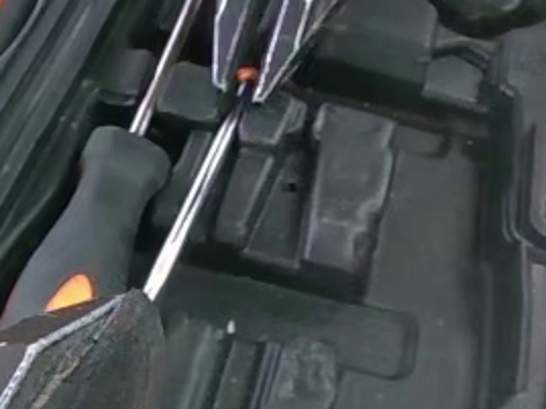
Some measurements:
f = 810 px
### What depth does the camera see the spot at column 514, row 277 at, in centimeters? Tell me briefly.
Somewhere near 20.0 centimetres.

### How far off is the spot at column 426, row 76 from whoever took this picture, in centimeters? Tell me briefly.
Its depth is about 24.6 centimetres.

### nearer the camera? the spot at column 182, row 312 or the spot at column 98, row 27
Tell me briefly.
The spot at column 182, row 312.

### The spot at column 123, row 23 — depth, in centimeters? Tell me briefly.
It's 23.6 centimetres away.

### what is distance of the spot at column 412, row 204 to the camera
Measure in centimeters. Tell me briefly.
The depth is 22.7 centimetres.

